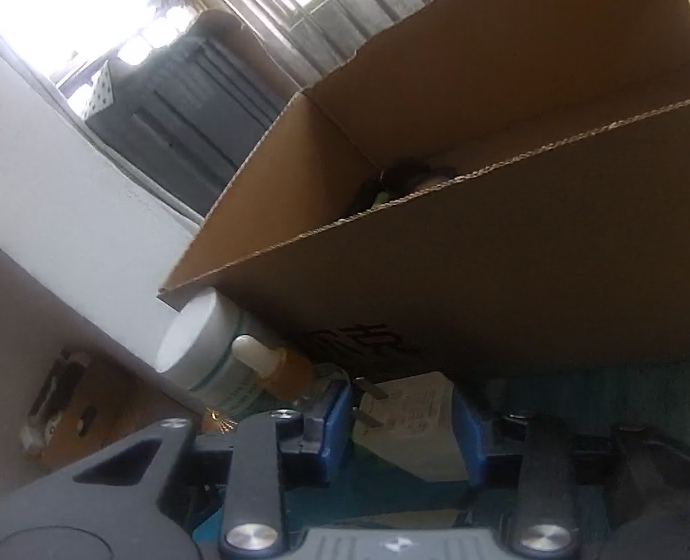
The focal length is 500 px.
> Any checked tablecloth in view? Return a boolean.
false
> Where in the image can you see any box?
(399, 181)
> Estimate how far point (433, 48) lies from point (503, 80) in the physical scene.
2.3 inches
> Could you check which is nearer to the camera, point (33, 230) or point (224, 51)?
point (33, 230)
